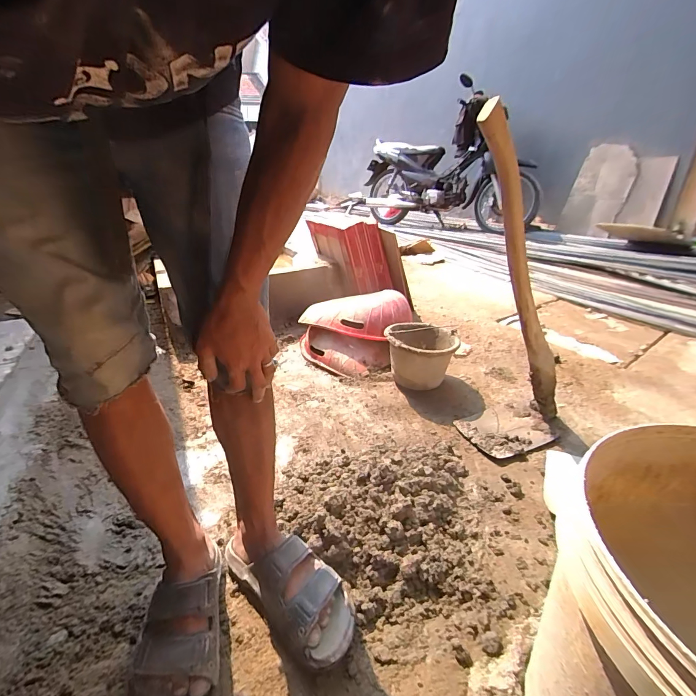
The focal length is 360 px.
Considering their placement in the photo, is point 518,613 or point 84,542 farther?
point 84,542

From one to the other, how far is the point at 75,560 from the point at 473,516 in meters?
0.719

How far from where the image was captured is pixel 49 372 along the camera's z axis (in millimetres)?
1000

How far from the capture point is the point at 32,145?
358 millimetres

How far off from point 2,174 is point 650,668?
66.1 centimetres

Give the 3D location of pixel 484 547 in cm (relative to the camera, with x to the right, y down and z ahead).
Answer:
(25.1, 36.6, 66.8)

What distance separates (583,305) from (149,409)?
1.825 metres

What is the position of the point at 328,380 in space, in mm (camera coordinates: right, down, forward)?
(-63, 105, 1186)

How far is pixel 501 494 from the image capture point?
2.547ft

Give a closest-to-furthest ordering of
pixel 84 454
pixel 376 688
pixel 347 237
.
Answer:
pixel 376 688 → pixel 84 454 → pixel 347 237

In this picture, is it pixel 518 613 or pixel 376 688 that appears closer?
pixel 376 688

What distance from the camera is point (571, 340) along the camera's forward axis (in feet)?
4.739

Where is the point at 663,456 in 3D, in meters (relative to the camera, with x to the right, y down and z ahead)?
(0.361, 0.125, 0.418)

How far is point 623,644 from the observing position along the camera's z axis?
24.9 centimetres

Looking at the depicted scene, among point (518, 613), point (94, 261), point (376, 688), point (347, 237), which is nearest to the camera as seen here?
point (94, 261)

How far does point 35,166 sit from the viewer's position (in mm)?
365

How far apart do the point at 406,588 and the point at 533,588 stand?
214 millimetres

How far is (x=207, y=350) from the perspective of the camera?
473 millimetres

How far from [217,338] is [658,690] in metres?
0.488

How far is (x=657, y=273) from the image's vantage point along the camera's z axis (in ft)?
7.297

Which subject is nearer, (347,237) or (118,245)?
(118,245)

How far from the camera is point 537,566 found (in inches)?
25.03

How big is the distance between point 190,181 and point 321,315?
86.9cm
